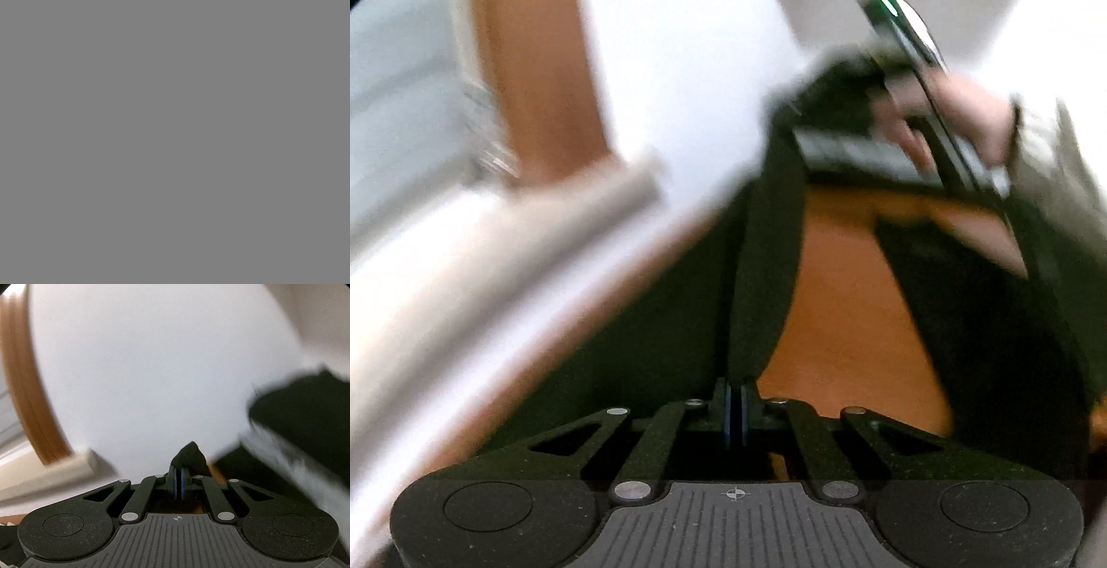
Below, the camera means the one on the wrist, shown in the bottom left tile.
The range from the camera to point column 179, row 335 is 23cm.
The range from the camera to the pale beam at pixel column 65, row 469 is 21cm.
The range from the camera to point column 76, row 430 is 23cm.
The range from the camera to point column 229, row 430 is 33cm.
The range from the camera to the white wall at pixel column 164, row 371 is 24cm.
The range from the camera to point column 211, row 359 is 26cm.
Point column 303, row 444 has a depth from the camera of 19cm.
